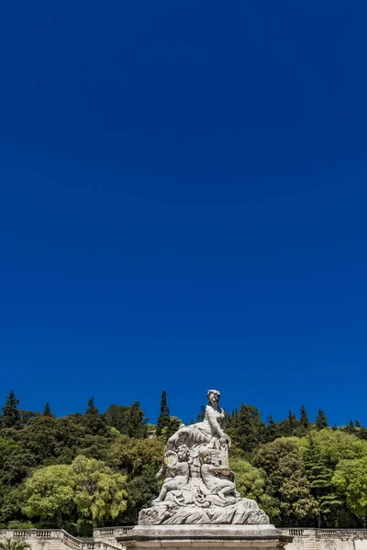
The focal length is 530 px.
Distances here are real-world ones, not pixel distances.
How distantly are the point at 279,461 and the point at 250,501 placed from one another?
32635mm

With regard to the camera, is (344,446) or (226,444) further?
(344,446)

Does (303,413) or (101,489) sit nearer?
(101,489)

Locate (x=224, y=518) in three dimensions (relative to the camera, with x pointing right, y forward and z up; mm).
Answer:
(1234, 15945, -7363)

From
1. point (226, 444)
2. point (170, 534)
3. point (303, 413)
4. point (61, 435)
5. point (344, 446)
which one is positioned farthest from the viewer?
point (303, 413)

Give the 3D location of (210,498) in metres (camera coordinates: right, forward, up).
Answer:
(0.86, 16.69, -7.07)

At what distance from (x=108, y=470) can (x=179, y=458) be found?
27782 millimetres

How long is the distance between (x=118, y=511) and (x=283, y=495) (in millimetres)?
13831

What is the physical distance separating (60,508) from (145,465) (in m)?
9.86

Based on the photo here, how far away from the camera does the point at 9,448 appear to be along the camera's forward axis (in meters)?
55.8

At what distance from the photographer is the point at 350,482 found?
144ft

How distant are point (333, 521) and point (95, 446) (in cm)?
2432

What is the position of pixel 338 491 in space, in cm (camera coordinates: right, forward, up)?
(1311, 4475, -1841)

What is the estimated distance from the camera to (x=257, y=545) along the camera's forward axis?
50.2ft

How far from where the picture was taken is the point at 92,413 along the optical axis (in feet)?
238

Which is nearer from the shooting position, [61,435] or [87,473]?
[87,473]

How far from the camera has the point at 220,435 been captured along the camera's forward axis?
18.5 meters

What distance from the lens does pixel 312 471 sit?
151 ft

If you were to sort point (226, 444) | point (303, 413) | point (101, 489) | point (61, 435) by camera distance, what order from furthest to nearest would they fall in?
point (303, 413)
point (61, 435)
point (101, 489)
point (226, 444)

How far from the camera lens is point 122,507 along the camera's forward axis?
40875 mm

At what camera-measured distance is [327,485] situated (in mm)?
44844

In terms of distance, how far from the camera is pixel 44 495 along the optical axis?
40.7 metres

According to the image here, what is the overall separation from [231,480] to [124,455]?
33942 mm
